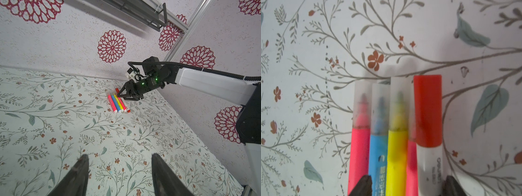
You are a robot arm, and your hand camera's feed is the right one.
The pink pen at pixel 358,153 is located 49mm from the end effector's fingertips.
The in-plane displacement between the gripper axis and the pale translucent pen cap at pixel 362,104 amounts to 36mm left and 24mm up.
Ignoring sideways offset, the yellow pen at pixel 396,165 is ahead of the fingertips along the tool axis by 13mm.
The gap between the jaw tips and the blue pen at pixel 378,160 is about 29mm.
